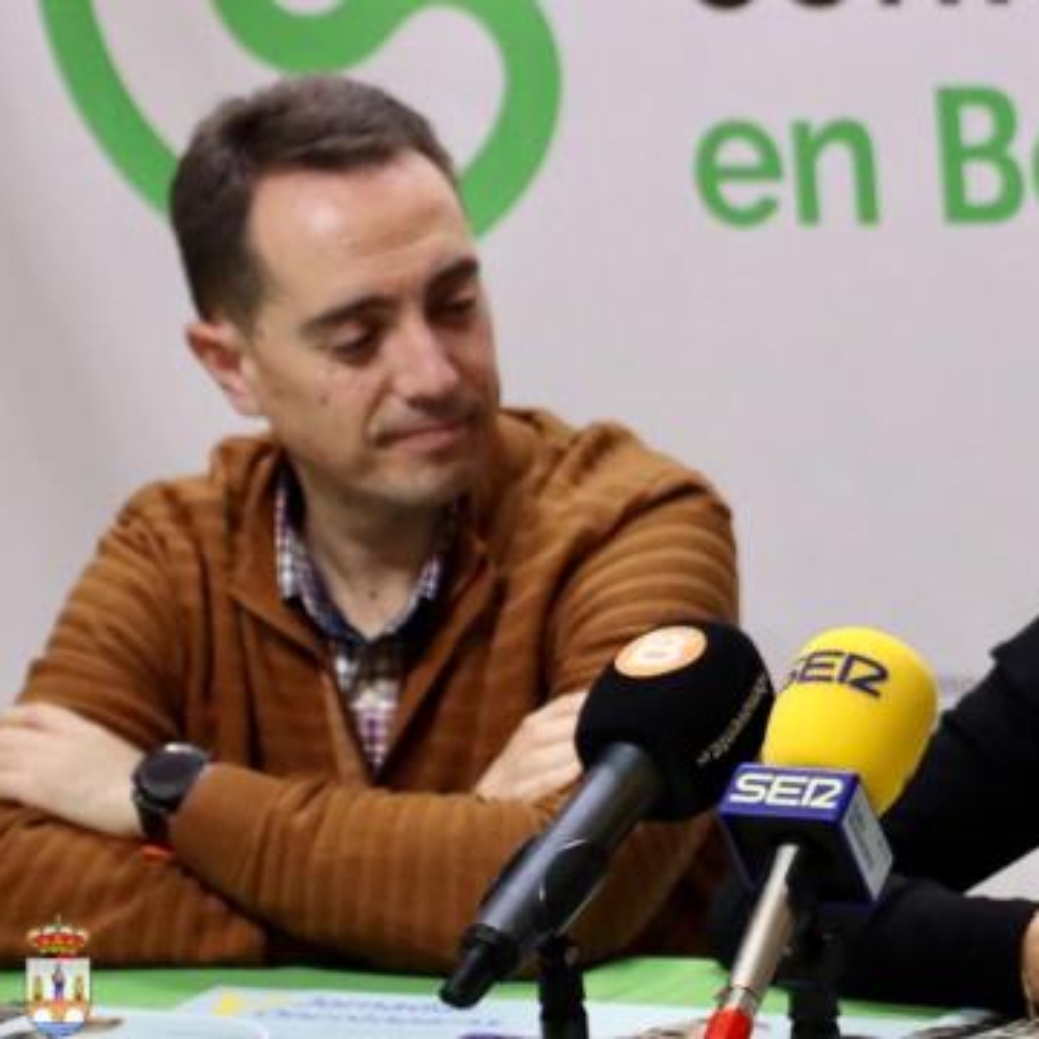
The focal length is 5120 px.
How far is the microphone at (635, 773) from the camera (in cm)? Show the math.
Edges: (747, 634), (443, 1001)
Physical span parallel to the image plane: about 32.6 cm
Span in the image = sqrt((747 - 443)^2 + (1001 - 634)^2) = 477 px
Depth = focal length * physical span / span in the image = 5120 * 32.6 / 477 = 349.9 cm
